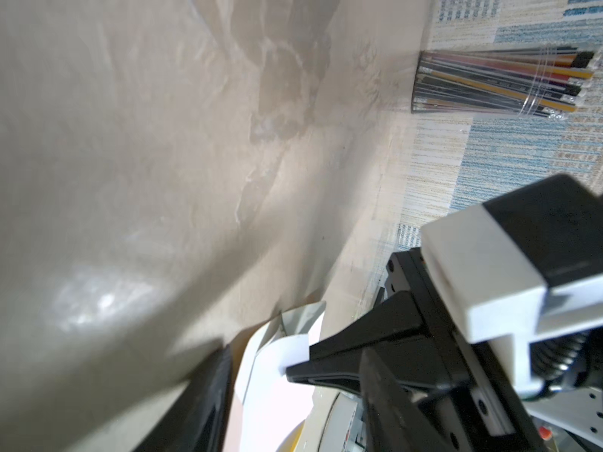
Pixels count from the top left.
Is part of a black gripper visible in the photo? Yes, it is.
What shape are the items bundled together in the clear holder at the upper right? Long, thin sticks
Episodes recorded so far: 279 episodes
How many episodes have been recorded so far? 279 episodes
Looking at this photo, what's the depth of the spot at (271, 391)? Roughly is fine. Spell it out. Fourteen centimetres
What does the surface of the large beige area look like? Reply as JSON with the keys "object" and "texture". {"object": "large beige surface", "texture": "glossy, with darker blotchy patches"}
